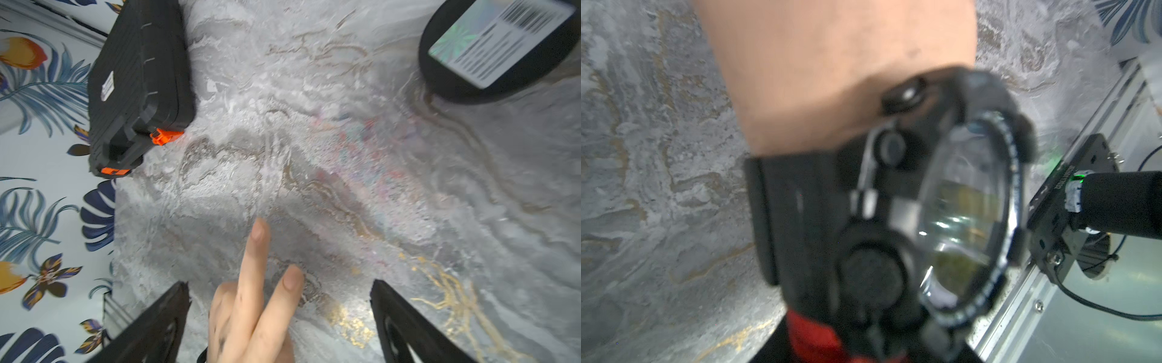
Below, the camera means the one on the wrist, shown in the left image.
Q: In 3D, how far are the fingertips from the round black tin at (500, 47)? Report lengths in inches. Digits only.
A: 8.1
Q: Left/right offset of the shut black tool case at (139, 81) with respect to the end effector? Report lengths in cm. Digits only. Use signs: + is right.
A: -24.4
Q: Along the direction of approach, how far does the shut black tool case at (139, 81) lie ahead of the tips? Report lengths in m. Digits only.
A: 0.309
